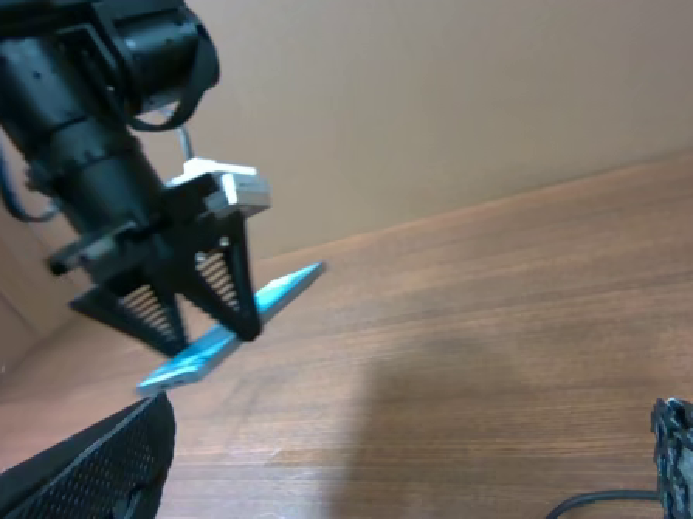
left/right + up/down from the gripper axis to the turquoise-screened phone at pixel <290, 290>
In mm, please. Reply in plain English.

It's 95 millimeters to the left and 118 millimeters down in the gripper's frame.

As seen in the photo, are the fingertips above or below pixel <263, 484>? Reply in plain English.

In the photo, the fingertips are above pixel <263, 484>.

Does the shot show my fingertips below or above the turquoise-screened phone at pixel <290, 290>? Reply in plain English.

The fingertips appear below the turquoise-screened phone at pixel <290, 290> in the shot.

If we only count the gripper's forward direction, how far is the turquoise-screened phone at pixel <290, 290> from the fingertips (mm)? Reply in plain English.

The turquoise-screened phone at pixel <290, 290>: 250 millimeters.

